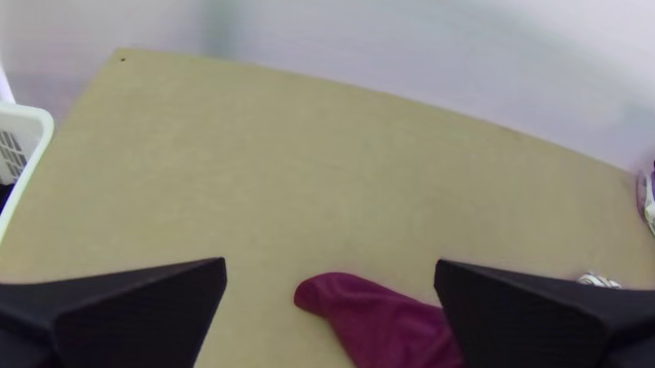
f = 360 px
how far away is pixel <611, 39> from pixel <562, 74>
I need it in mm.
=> 121
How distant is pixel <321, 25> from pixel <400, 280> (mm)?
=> 368
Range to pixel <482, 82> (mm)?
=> 532
